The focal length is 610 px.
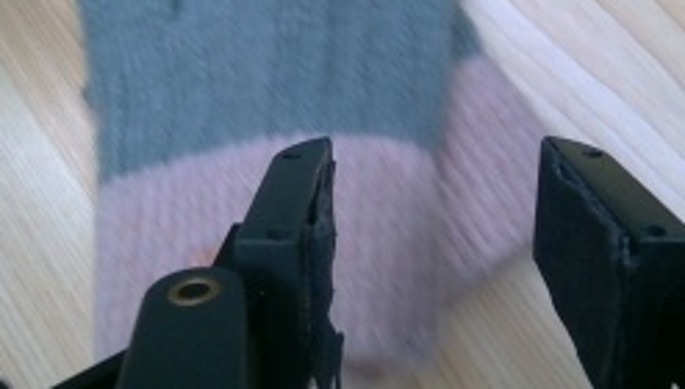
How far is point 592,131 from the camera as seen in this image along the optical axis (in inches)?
6.51

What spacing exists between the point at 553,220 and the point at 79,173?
0.138 metres

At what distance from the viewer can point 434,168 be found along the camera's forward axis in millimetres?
165

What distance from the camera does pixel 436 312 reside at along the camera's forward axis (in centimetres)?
16.0

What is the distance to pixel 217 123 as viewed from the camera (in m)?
0.168

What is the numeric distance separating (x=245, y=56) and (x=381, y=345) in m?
0.087

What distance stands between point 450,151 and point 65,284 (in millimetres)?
112

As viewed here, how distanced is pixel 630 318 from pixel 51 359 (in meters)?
0.151

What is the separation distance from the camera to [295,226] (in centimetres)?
7.6

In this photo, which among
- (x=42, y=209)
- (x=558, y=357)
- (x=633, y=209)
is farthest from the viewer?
(x=42, y=209)

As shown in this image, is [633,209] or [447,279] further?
[447,279]

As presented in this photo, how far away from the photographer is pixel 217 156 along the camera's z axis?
0.548 ft

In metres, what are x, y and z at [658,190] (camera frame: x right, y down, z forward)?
(0.087, -0.001, 0.160)

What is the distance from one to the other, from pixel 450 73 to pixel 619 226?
0.347ft

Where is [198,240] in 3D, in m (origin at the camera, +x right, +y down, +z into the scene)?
(-0.038, 0.012, 0.166)

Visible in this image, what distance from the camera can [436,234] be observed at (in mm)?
163

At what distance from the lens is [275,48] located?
0.556ft

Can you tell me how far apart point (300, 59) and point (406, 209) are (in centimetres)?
5.1

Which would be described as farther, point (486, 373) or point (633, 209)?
point (486, 373)

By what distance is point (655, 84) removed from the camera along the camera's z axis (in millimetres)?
166

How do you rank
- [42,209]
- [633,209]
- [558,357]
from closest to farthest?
1. [633,209]
2. [558,357]
3. [42,209]

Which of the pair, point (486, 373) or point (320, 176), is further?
point (486, 373)

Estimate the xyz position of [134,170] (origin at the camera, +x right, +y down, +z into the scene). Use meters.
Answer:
(-0.057, -0.007, 0.170)
